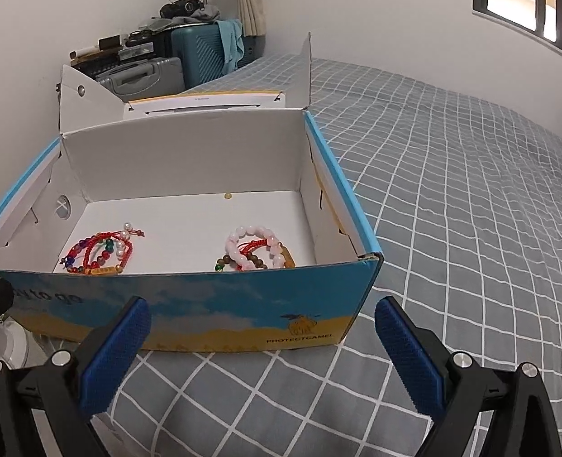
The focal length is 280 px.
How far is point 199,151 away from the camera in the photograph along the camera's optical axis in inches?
13.00

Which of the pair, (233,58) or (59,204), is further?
(233,58)

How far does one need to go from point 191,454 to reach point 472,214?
0.48 metres

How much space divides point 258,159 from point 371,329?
0.789 feet

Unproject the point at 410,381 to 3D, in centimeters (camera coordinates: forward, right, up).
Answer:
(7.7, 4.4, -5.2)

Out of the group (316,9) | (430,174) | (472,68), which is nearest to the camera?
(430,174)

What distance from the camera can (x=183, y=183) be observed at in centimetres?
35.8

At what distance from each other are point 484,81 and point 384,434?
1257 mm

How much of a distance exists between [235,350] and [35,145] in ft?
3.41

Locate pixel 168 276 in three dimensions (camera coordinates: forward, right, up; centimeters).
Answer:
(13.7, -5.9, -2.6)

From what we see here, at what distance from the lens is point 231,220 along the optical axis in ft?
1.11

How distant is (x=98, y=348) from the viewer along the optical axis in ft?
0.22

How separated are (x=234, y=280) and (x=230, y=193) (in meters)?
0.25

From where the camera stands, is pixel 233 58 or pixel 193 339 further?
pixel 233 58

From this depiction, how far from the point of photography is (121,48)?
29.13 inches

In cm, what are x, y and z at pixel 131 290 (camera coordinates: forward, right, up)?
(14.3, -8.6, -3.6)

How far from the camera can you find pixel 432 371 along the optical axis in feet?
0.22

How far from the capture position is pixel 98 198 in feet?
1.16

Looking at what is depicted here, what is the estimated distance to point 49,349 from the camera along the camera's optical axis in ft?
0.65

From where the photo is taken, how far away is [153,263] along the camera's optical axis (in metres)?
0.28

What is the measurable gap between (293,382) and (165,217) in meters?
0.25

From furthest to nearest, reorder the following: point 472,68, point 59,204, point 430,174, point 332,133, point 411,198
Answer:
point 472,68
point 332,133
point 430,174
point 411,198
point 59,204

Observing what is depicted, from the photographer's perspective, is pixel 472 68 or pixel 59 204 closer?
pixel 59 204
